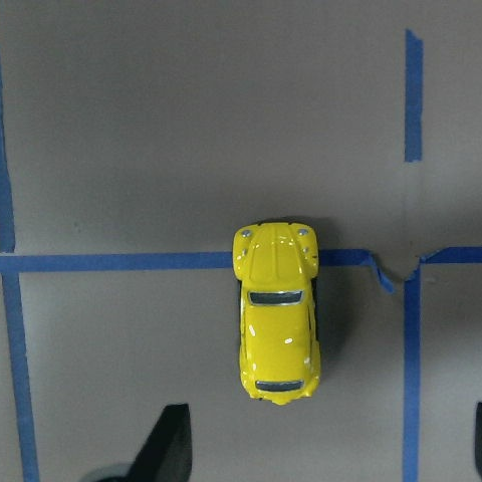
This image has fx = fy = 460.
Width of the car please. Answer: The estimated width of the car is 4.1 centimetres.
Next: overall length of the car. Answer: The overall length of the car works out to 10.3 centimetres.
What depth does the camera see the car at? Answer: From the viewpoint of this photo, the car is 25.4 centimetres away.
